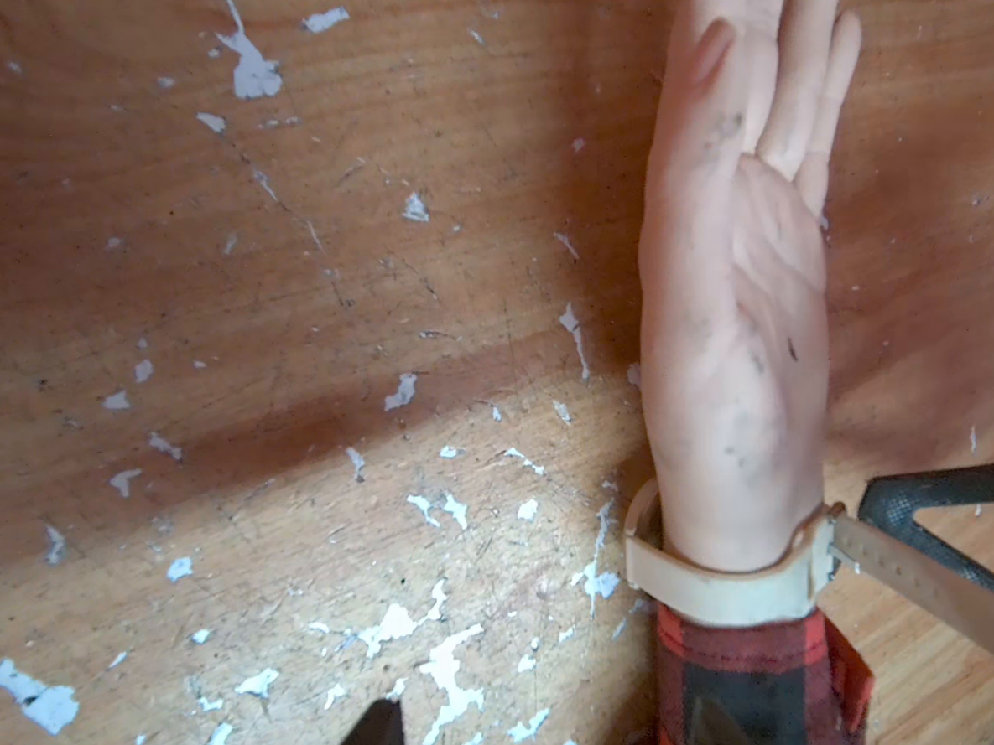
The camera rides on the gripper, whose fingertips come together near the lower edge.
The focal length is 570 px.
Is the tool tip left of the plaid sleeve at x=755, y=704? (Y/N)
Y
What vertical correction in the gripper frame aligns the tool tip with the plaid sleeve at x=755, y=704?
0.057 meters down.
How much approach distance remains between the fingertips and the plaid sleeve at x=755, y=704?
0.047 meters.
